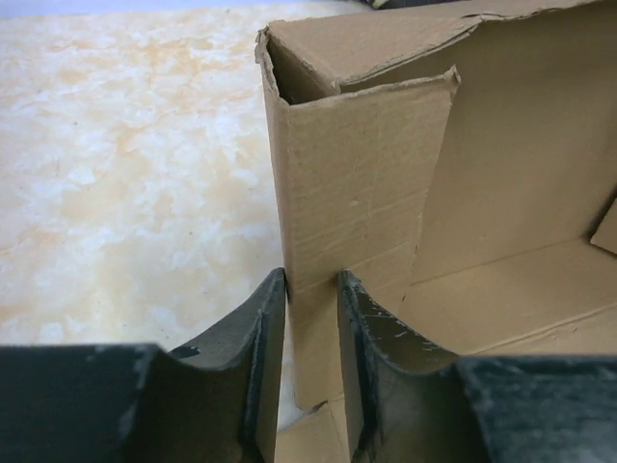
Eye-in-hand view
Q1. Would you say the box at [442, 190] is left or right of the gripper? Tell me briefly.
A1. Right, that's it.

Q2. Along the line the hand is pointing, how far ahead of the fingertips does the box at [442, 190] lie? Answer in a sentence.
A2. I'd say 7.7 cm.

